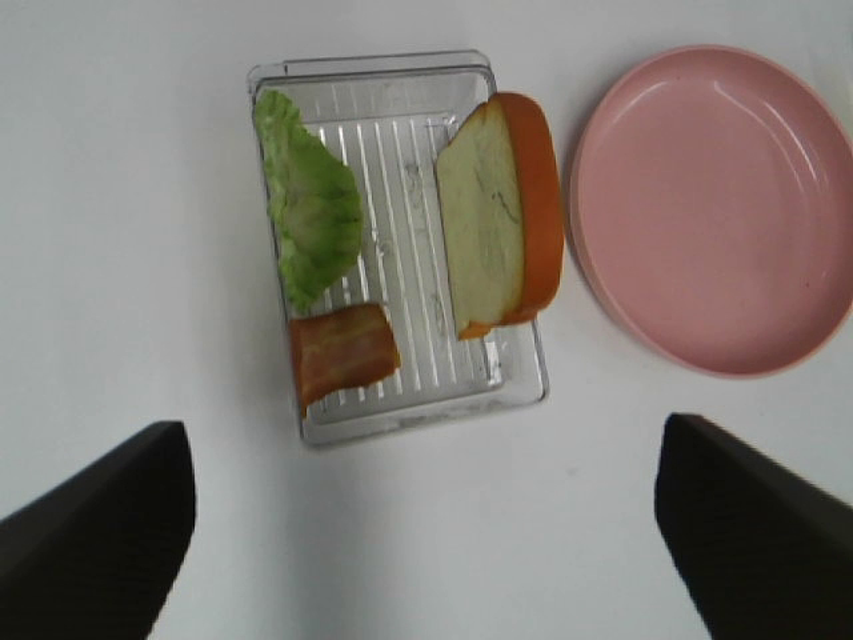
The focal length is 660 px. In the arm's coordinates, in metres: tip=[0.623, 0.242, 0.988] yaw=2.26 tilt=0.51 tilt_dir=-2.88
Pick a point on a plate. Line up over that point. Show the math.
Plate: pixel (712, 176)
Spot straight below the gripper: (313, 391)
Gap right in the picture ≈ 0.262 m
Gap up in the picture ≈ 0.143 m
Picture right, in the arm's axes = (cos(yaw), sin(yaw)) = (cos(2.26), sin(2.26)) = (-0.636, 0.772)
Picture up, in the arm's axes = (-sin(yaw), cos(yaw)) = (-0.772, -0.636)
Move = gap right · picture right + gap up · picture up = 0.262 · (-0.636, 0.772) + 0.143 · (-0.772, -0.636) = (-0.277, 0.111) m
Target = tip + move = (0.623, 0.242) + (-0.277, 0.111) = (0.346, 0.353) m
Length of the move = √((-0.277)² + 0.111²) = 0.298 m
Lined up already (within 0.02 m)? 0.298 ≥ 0.02, so no
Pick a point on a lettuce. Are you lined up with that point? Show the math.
Lettuce: pixel (315, 200)
Spot straight below the gripper: (313, 391)
Gap right in the picture ≈ -0.001 m
Gap up in the picture ≈ 0.107 m
Picture right, in the arm's axes = (cos(yaw), sin(yaw)) = (cos(2.26), sin(2.26)) = (-0.636, 0.772)
Picture up, in the arm's axes = (-sin(yaw), cos(yaw)) = (-0.772, -0.636)
Move = gap right · picture right + gap up · picture up = -0.001 · (-0.636, 0.772) + 0.107 · (-0.772, -0.636) = (-0.082, -0.069) m
Target = tip + move = (0.623, 0.242) + (-0.082, -0.069) = (0.541, 0.173) m
Length of the move = √((-0.082)² + (-0.069)²) = 0.107 m
Lined up (within 0.02 m)? 0.107 ≥ 0.02, so no
